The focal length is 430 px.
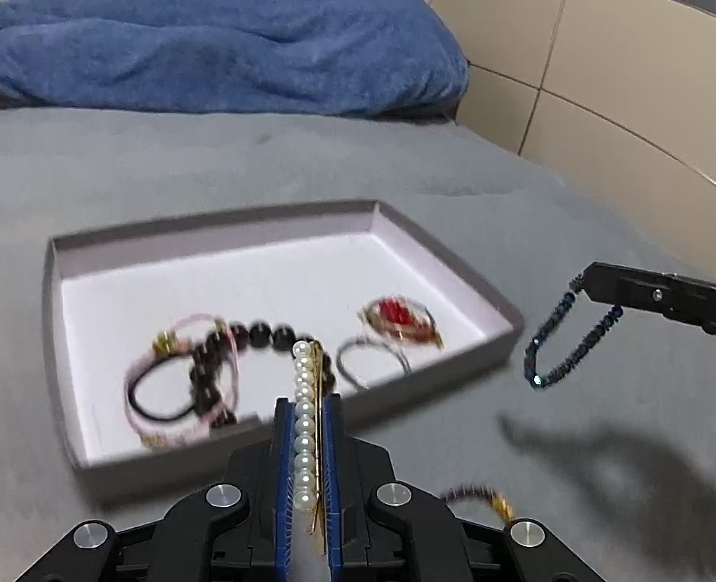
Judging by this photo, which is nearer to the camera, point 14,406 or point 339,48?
point 14,406

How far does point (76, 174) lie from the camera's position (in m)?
0.413

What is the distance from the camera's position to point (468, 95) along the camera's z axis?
1.732 meters

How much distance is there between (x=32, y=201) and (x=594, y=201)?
955 millimetres

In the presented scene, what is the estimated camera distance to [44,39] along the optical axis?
23.78 inches

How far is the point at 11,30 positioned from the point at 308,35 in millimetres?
708

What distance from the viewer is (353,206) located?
0.393 metres

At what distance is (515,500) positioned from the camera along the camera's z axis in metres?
0.208

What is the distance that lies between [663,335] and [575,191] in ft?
1.643

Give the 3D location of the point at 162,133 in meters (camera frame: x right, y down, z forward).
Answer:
(-0.297, -0.249, 0.590)

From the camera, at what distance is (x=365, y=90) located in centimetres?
93.4

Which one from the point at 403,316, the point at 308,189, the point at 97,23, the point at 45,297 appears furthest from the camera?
the point at 97,23

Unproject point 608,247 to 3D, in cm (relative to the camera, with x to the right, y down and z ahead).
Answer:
(39.6, -7.0, 59.6)

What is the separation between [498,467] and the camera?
0.744 feet

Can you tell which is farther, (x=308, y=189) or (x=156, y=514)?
(x=308, y=189)

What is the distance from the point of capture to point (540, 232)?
0.572 m

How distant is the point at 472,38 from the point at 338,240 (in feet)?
5.669

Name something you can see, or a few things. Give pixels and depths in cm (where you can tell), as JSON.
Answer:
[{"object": "black bead bracelet", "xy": [255, 334]}, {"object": "beige wardrobe", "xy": [627, 18], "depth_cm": 103.1}, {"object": "blue blanket", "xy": [199, 46], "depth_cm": 77.0}, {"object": "thin silver ring", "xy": [370, 366]}, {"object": "pearl hair clip", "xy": [305, 404], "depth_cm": 11.2}, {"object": "shallow grey tray", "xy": [451, 362], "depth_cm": 24.8}]
